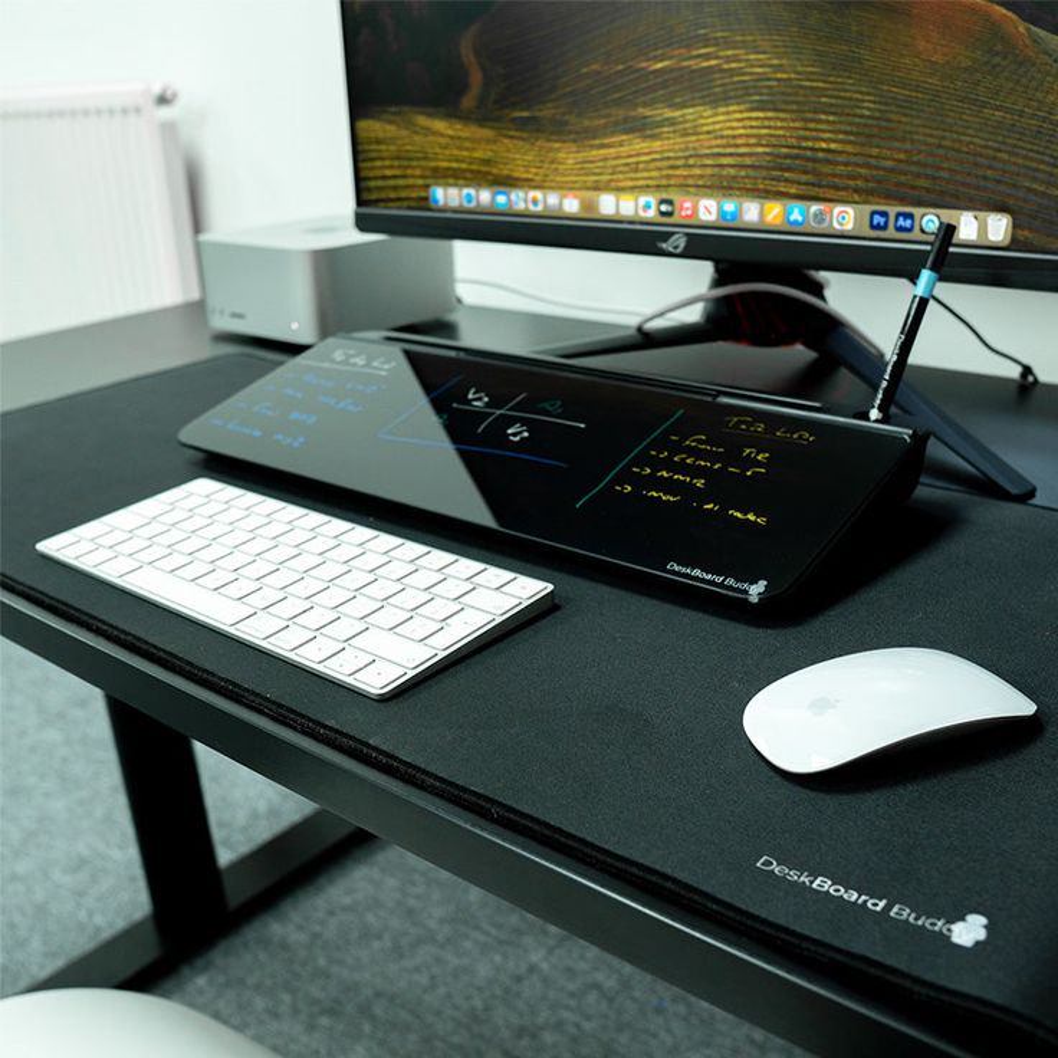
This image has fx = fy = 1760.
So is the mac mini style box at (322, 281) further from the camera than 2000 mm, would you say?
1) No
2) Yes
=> 1) No
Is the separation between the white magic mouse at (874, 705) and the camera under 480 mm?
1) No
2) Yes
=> 1) No
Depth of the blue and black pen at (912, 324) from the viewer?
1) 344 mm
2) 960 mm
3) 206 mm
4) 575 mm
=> 2) 960 mm
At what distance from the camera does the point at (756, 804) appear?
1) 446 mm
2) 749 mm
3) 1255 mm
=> 2) 749 mm
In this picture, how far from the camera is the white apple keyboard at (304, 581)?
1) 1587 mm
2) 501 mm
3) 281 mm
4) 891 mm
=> 4) 891 mm
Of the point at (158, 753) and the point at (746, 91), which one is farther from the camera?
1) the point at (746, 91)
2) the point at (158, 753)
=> 2) the point at (158, 753)
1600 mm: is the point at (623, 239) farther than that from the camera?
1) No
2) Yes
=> 1) No
